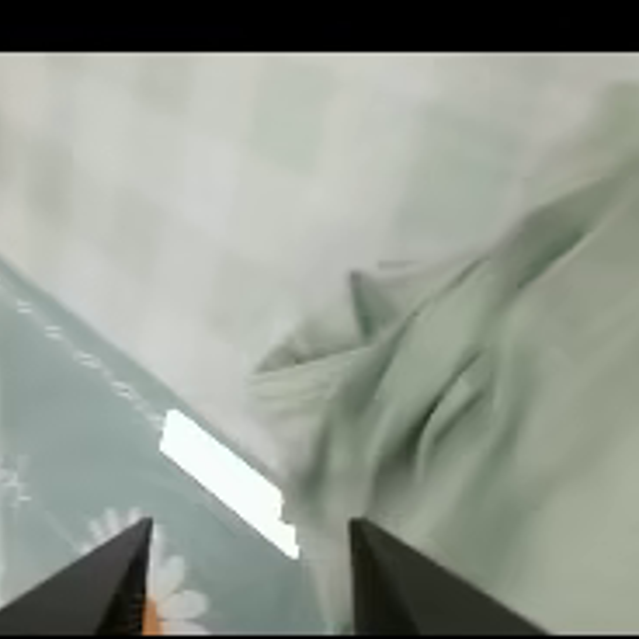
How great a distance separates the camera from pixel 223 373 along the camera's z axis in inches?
14.03

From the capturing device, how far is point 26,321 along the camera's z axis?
472mm

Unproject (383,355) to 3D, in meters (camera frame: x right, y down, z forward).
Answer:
(0.023, 0.014, 0.295)

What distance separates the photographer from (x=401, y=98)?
28.2 cm

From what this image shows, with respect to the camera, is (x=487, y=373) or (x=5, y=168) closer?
(x=487, y=373)

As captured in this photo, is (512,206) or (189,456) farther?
(189,456)

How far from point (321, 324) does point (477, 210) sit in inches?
3.12

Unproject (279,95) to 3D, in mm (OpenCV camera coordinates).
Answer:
(-16, -87, 320)

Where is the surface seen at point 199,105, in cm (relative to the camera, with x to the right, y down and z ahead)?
(-5.2, -9.3, 35.1)

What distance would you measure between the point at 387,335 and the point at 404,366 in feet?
0.04

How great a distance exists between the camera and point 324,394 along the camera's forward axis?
0.31m

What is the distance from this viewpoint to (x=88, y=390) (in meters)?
0.43

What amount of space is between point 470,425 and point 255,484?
0.373 ft

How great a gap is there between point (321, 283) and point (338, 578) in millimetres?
120

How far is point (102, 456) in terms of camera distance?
430mm

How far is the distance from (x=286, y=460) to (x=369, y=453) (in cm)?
4.5

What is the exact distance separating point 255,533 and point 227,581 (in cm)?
3.6

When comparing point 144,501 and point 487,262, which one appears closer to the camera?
point 487,262

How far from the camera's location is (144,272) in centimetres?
39.0

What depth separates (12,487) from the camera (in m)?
0.51

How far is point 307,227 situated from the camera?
0.32 m
